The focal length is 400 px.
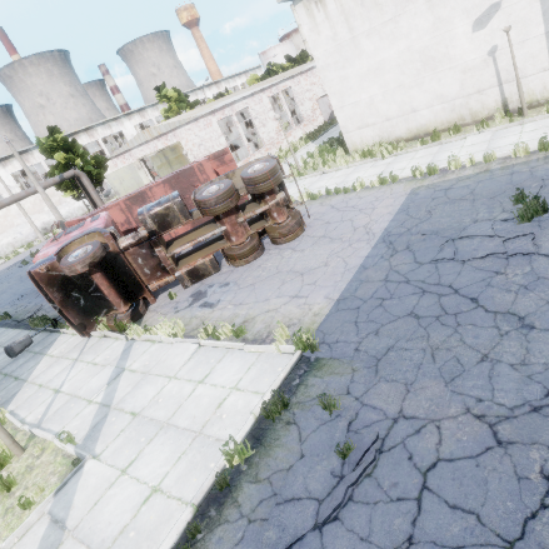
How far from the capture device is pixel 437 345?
21.6ft

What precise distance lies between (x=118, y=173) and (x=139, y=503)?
29.0m

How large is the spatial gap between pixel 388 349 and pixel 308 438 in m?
2.02

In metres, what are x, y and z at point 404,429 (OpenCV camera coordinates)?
(1.79, 2.07, 5.62)

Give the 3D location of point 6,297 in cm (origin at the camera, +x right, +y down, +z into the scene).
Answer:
(-1639, 117, 2628)

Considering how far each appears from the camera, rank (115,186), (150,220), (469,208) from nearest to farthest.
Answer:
(469,208)
(150,220)
(115,186)

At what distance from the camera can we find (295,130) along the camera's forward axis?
3246 centimetres

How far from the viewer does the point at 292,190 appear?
19.3 metres

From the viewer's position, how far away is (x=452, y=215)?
32.7 ft

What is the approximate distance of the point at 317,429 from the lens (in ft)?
20.5

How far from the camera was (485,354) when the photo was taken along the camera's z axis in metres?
5.99

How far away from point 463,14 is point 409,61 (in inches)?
104

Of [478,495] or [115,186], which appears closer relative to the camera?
[478,495]

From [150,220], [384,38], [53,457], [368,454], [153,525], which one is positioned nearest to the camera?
[368,454]

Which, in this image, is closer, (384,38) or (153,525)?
(153,525)

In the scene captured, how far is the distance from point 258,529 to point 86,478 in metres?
3.85

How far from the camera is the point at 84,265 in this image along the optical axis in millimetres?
11899

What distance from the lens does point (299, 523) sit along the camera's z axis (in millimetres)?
5241

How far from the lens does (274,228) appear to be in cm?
1349

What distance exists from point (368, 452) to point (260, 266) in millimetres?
7784

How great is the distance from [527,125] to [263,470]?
557 inches

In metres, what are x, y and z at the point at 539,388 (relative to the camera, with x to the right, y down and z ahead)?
(3.45, 1.45, 5.17)

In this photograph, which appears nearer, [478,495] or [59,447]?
[478,495]
